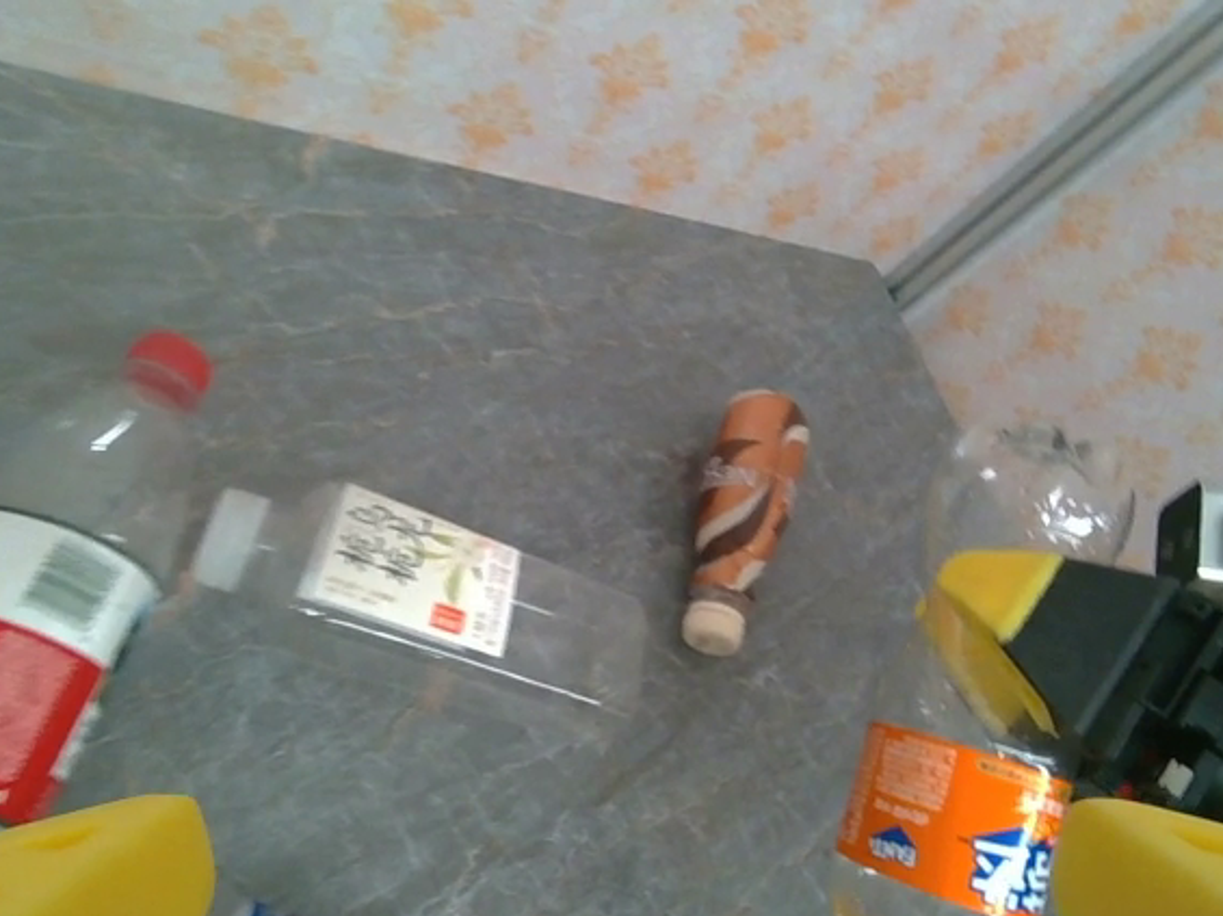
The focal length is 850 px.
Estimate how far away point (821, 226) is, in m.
0.757
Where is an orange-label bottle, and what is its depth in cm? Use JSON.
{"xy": [955, 821], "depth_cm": 28.0}
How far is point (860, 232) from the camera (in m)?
0.783
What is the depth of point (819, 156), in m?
0.672
